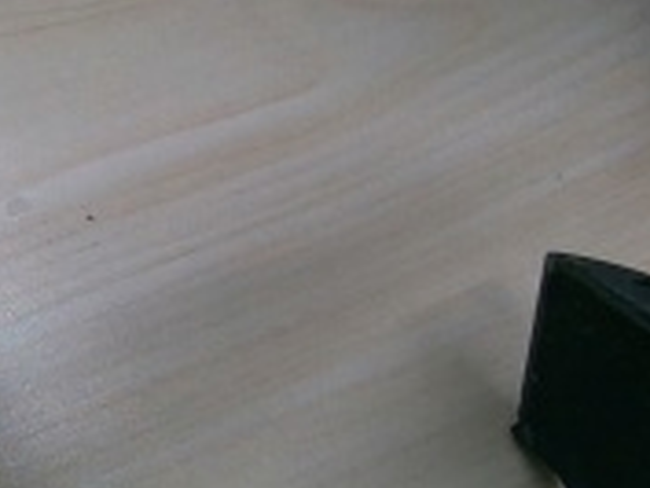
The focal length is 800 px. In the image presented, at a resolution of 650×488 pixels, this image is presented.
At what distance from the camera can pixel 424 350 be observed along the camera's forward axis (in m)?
0.11

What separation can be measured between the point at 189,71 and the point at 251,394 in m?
0.06

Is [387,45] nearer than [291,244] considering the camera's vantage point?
No

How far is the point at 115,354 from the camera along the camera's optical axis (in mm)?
100

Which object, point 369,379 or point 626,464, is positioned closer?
point 626,464

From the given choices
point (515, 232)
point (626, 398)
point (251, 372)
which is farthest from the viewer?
point (515, 232)

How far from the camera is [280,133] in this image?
12.5cm

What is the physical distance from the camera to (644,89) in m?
0.14

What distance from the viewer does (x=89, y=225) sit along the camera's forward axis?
109mm

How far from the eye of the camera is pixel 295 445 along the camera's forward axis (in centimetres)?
10.0

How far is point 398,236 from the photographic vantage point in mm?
119

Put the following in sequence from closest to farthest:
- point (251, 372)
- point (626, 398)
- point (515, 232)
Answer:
point (626, 398) → point (251, 372) → point (515, 232)

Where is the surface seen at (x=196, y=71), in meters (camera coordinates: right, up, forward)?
(-0.021, 0.028, 0.128)

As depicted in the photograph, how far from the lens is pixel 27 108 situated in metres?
0.12

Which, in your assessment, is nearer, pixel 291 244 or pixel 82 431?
pixel 82 431

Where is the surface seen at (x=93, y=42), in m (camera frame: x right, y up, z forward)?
(-0.038, 0.034, 0.128)

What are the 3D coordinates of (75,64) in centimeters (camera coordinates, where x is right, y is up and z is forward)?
(-4.0, 2.9, 12.4)

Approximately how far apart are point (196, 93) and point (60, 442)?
60 mm

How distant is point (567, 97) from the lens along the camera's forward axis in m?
0.14

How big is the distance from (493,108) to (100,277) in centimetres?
6.9

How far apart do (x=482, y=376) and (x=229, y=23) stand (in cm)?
7.0
